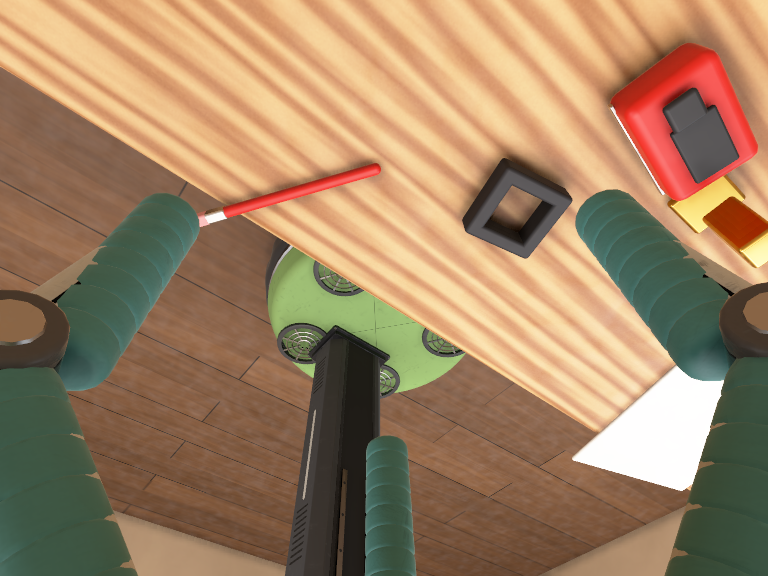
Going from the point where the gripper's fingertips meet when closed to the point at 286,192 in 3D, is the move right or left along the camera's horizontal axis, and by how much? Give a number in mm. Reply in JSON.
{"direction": "left", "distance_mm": 78}

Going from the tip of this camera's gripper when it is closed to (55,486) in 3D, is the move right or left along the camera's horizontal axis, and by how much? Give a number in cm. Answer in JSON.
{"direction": "left", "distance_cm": 3.8}

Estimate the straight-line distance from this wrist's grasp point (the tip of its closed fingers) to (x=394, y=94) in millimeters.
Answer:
258

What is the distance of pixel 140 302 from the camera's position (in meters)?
0.084

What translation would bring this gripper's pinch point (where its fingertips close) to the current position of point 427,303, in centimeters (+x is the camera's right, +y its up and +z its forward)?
(4.0, -0.9, 32.6)

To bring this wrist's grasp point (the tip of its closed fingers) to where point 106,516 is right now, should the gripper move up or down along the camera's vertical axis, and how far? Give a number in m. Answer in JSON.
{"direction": "down", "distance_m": 0.021}

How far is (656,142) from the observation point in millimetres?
328

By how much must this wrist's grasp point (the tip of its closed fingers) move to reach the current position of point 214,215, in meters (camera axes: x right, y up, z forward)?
(-0.138, 0.065, 0.259)

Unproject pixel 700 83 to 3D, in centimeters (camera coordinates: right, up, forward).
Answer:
(20.1, 13.0, 30.5)

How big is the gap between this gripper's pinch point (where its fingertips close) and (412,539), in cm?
6.6

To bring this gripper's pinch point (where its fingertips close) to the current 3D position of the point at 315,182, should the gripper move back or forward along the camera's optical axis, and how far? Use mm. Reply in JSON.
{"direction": "forward", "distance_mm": 246}

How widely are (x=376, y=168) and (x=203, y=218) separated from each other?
146 mm

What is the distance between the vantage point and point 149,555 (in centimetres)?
208.5

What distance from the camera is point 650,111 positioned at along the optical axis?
12.42 inches

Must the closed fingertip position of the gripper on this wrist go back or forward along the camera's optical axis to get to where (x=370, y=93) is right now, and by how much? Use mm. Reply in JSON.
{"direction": "forward", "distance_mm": 213}

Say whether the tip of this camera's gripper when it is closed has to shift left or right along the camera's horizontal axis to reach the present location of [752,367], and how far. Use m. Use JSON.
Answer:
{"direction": "right", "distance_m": 0.049}

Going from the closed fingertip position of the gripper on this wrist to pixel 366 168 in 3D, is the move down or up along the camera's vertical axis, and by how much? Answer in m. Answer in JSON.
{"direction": "up", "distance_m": 0.098}

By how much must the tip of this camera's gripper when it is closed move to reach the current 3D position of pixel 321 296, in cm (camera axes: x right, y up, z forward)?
(-14.7, -1.4, 99.8)
